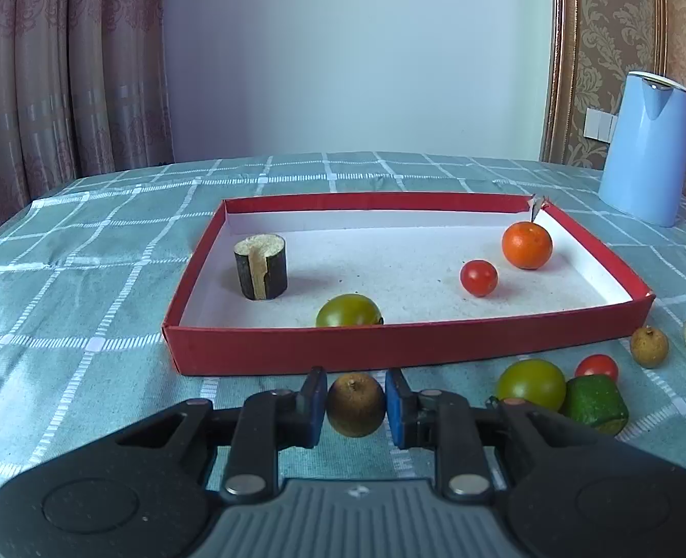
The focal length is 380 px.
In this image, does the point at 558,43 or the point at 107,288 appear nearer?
the point at 107,288

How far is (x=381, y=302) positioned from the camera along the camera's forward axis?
251 millimetres

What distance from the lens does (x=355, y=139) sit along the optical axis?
3.685 feet

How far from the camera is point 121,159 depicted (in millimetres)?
1017

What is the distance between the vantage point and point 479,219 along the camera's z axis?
0.36 metres

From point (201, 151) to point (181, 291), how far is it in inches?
45.76

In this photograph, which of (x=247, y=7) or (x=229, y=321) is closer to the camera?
(x=229, y=321)

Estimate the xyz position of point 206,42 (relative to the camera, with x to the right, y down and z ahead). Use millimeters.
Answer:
(-449, -765, 1008)

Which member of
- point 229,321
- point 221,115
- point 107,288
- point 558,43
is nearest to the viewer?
point 229,321

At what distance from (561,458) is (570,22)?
3.774 feet

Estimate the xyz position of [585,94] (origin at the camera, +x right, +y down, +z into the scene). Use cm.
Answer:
(68.1, -52.9, 82.6)

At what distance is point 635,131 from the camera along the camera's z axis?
416 millimetres

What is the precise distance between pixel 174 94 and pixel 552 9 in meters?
1.23

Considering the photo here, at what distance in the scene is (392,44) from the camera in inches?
37.83

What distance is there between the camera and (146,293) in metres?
0.26

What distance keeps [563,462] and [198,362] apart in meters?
0.17

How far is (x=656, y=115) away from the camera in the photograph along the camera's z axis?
1.226ft

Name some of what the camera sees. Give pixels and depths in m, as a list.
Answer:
- checked tablecloth (87, 276): 0.275 m
- tangerine (528, 245): 0.278 m
- dark cane segment (261, 266): 0.238 m
- longan (649, 347): 0.183 m
- green chunk (597, 404): 0.141 m
- red cherry tomato (597, 368): 0.169 m
